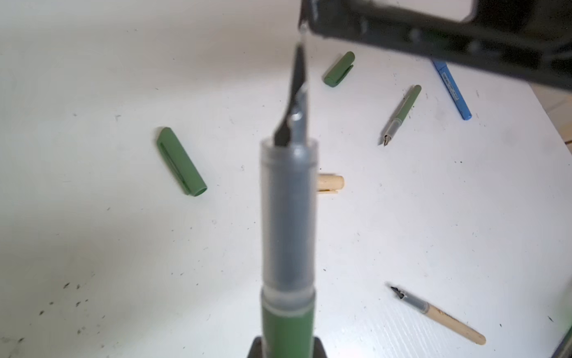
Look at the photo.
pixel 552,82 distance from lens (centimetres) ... 6.6
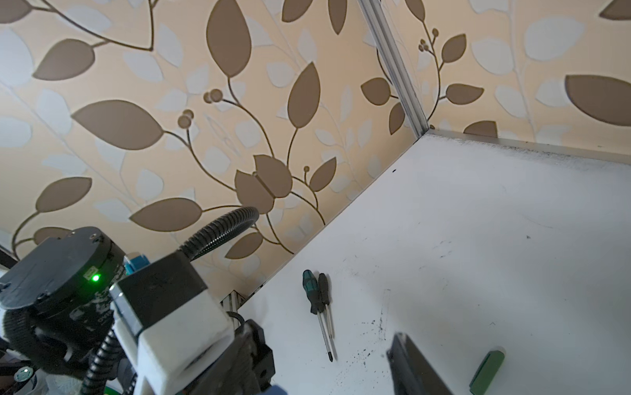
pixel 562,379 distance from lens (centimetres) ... 27.6
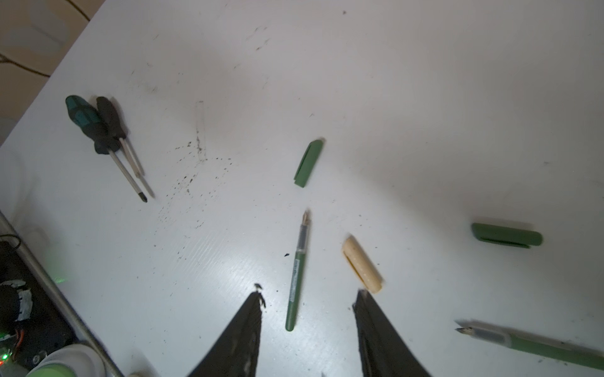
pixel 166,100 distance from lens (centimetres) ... 31.7
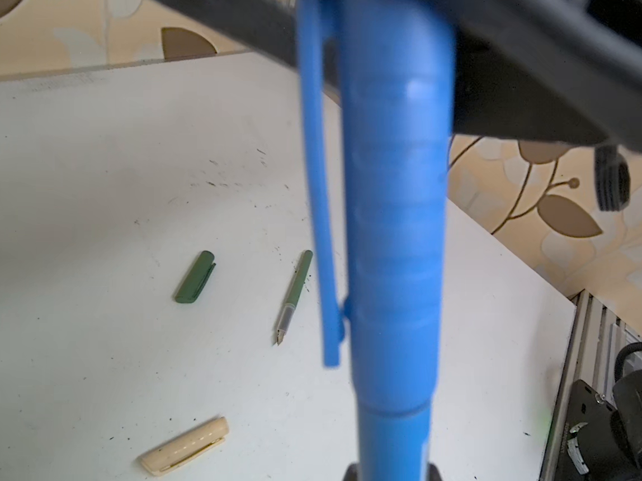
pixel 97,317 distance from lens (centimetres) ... 34.9
